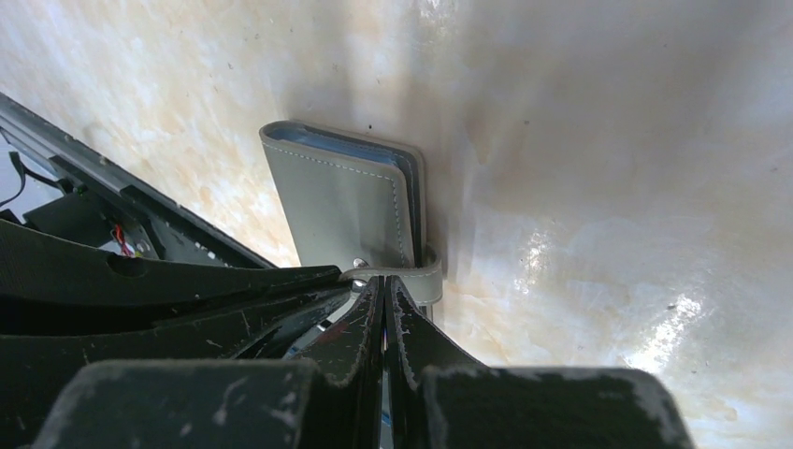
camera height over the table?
The camera is at 0.11m.
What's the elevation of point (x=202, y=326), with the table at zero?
It's 0.09m up.
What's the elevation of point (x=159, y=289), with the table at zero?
It's 0.09m up.
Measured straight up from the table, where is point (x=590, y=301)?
Its height is 0.00m.
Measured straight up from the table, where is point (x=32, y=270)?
Its height is 0.11m.
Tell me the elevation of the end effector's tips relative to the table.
I'd estimate 0.03m.
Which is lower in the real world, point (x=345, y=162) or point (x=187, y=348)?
Point (x=345, y=162) is lower.
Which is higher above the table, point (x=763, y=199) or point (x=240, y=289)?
It's point (x=240, y=289).
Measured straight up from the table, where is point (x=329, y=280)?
Its height is 0.04m.
